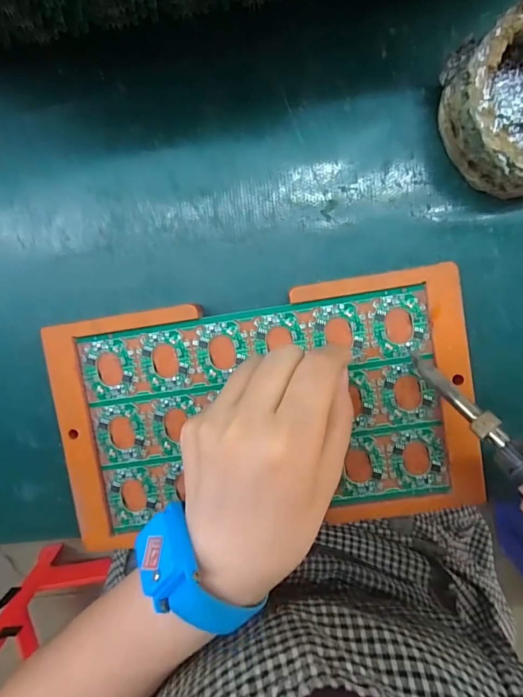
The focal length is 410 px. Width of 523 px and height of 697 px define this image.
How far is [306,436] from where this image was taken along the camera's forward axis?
0.166 m

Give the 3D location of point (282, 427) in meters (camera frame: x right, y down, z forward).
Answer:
(0.009, 0.031, 0.163)

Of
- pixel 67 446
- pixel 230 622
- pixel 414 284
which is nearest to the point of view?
pixel 230 622

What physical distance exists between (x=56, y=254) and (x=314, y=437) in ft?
0.639

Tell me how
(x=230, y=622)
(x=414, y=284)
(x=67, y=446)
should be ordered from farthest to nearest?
(x=67, y=446)
(x=414, y=284)
(x=230, y=622)

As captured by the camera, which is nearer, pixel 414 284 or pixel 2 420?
pixel 414 284

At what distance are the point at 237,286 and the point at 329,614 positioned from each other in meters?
0.187

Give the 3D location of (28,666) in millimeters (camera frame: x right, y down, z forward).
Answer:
(-133, 182, 249)

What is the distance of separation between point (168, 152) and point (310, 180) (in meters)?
0.085

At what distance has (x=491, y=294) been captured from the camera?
0.773 feet

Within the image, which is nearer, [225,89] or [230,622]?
[230,622]

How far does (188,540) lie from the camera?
0.636 feet

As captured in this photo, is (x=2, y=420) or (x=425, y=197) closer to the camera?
(x=425, y=197)

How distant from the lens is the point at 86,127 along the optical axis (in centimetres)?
24.6

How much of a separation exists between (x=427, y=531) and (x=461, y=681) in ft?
0.632

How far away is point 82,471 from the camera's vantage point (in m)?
0.254

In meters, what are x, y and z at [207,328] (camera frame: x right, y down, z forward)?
(-0.031, -0.012, 0.243)

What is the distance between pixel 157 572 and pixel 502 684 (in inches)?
6.89

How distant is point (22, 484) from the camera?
10.88 inches

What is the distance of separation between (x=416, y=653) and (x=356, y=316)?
16.8 cm

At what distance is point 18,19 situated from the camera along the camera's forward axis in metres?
0.218

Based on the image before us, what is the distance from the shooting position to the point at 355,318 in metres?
0.235

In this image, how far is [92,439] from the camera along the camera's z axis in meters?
0.254
